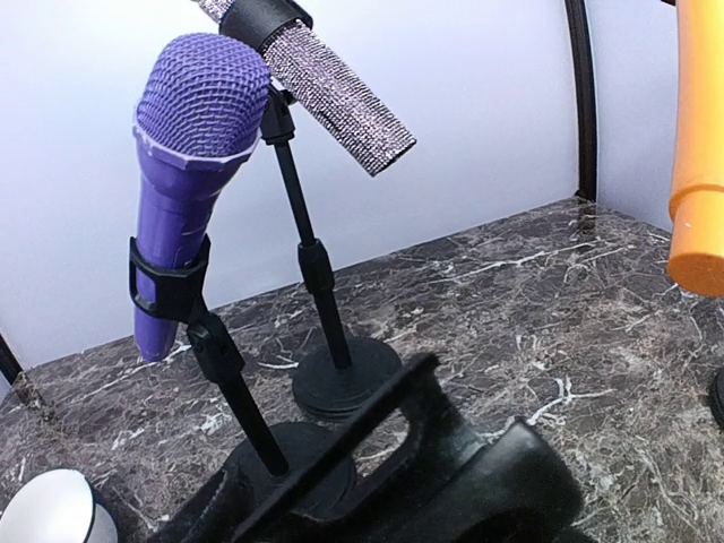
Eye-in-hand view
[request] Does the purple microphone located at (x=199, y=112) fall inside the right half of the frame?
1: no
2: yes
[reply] 1
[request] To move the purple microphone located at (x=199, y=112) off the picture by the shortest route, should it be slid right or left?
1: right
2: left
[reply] 2
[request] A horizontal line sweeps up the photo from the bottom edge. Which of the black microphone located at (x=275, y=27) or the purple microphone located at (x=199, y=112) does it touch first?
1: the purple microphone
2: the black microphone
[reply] 1
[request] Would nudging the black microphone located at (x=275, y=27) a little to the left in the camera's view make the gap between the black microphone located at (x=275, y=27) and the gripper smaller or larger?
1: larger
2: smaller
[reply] 1
